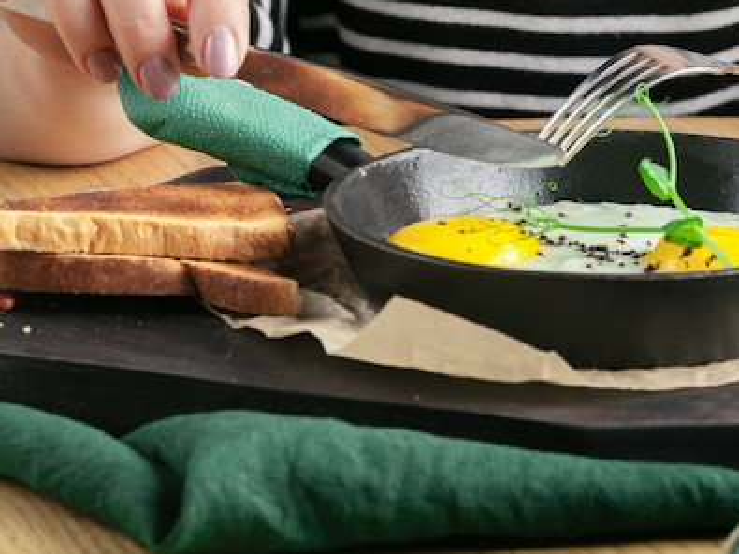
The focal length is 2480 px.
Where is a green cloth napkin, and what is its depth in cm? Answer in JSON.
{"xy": [238, 130], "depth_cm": 80.7}
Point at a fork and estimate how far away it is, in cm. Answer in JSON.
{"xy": [627, 81], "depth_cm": 77.2}
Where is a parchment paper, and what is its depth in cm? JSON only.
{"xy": [483, 345], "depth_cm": 64.5}
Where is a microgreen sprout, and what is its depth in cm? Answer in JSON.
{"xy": [687, 219], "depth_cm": 70.0}
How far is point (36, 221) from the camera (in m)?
0.70
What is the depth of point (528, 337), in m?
0.66
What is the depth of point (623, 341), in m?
0.66
